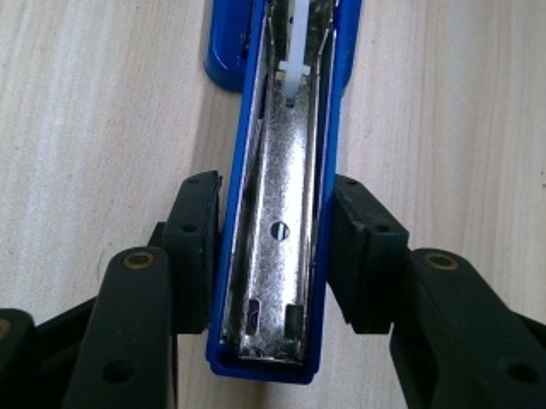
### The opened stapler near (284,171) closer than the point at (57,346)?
No

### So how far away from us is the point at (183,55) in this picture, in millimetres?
125 millimetres

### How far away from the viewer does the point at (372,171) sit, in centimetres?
13.1 centimetres

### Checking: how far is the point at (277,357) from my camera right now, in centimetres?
8.0 centimetres

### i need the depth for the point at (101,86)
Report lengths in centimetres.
11.8 centimetres

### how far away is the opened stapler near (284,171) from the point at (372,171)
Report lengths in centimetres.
5.5 centimetres

